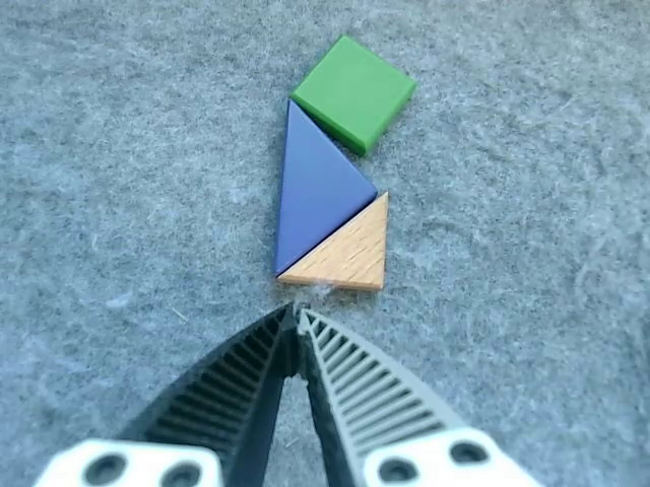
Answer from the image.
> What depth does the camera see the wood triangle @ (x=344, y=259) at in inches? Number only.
6
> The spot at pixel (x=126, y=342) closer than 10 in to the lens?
Yes
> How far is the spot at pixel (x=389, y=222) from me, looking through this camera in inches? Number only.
6
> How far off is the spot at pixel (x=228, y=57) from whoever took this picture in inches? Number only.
7
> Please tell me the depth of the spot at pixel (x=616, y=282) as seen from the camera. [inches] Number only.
7
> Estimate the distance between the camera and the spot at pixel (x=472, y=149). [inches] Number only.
7
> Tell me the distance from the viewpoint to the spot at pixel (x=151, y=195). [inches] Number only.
6
